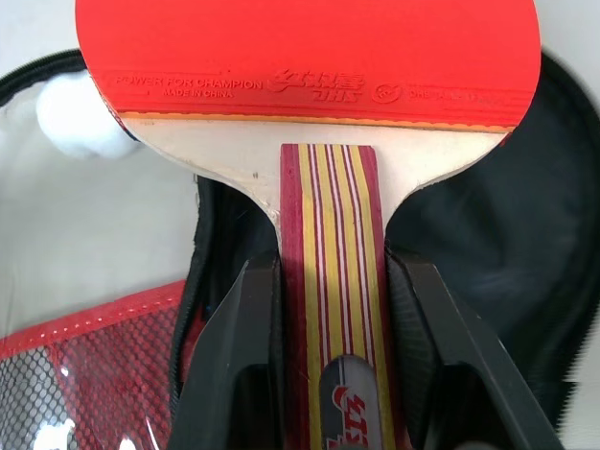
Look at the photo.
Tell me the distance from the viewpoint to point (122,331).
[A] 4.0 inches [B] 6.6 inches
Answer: B
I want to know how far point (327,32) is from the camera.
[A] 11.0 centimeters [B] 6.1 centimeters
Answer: A
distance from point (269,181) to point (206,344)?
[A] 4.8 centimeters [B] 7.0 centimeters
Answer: A
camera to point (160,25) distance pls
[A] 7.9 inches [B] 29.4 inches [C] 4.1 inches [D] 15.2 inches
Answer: C
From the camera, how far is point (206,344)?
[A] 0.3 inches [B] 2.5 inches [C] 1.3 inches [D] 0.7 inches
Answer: B
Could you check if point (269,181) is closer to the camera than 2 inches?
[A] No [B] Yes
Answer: A
